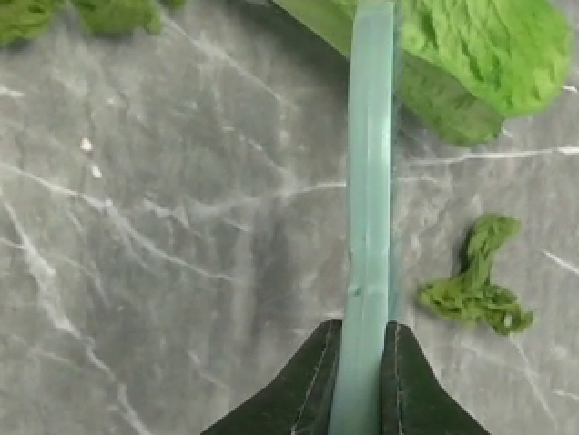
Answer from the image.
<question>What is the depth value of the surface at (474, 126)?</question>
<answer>That's 31.9 cm.</answer>
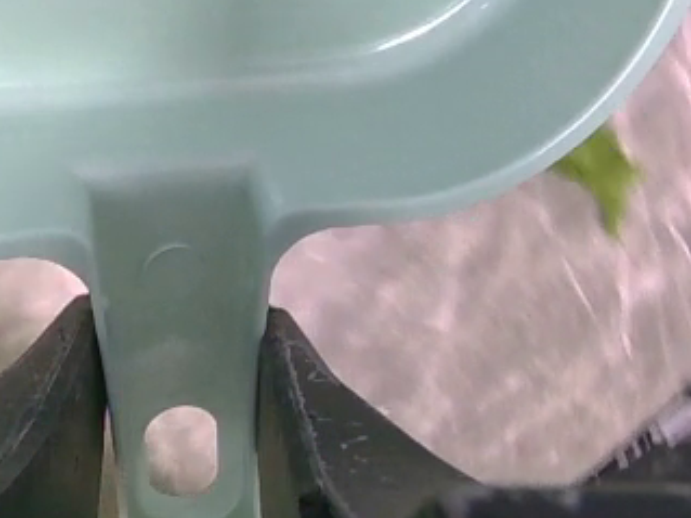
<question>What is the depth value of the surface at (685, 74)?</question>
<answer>That's 32.1 cm.</answer>
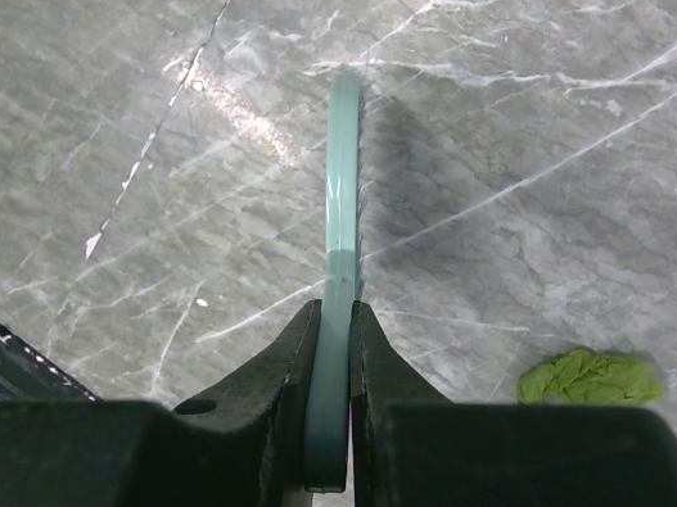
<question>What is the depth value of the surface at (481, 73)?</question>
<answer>That's 26.3 cm.</answer>
